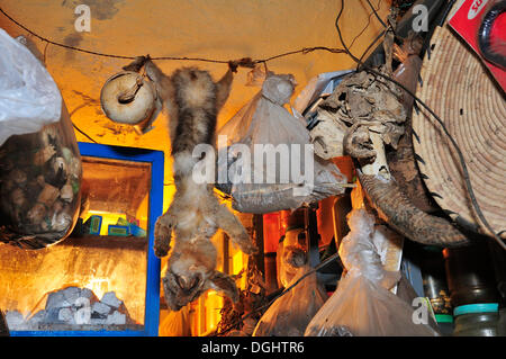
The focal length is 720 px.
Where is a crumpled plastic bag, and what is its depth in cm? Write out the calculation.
Location: (282, 164)
Endpoints: (253, 98), (290, 208)
Span in pixels = sqrt((290 - 253)**2 + (208 - 98)**2) = 116 px
Real span ~ 22.3 cm
Distance from the camera = focal length * real span / span in pixels = 720 * 22.3 / 116 = 138.4 cm
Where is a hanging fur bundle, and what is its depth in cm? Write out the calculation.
Location: (192, 196)
Endpoints: (188, 68), (197, 297)
Span in pixels = sqrt((197 - 188)**2 + (297 - 68)**2) = 229 px
Real span ~ 45.1 cm
Distance from the camera = focal length * real span / span in pixels = 720 * 45.1 / 229 = 141.8 cm
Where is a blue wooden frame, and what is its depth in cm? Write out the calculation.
Location: (152, 257)
Endpoints: (111, 335), (143, 149)
Span in pixels = sqrt((143 - 111)**2 + (335 - 149)**2) = 189 px
Real span ~ 46.5 cm
Distance from the camera = focal length * real span / span in pixels = 720 * 46.5 / 189 = 177.1 cm
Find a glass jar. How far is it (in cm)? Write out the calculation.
Location: (477, 320)
Endpoints: (455, 323), (498, 316)
Span in pixels = sqrt((498 - 455)**2 + (323 - 316)**2) = 44 px
Real span ~ 7.6 cm
Distance from the camera = focal length * real span / span in pixels = 720 * 7.6 / 44 = 124.4 cm
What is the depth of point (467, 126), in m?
1.167
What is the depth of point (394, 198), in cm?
123.2
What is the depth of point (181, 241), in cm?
138.5
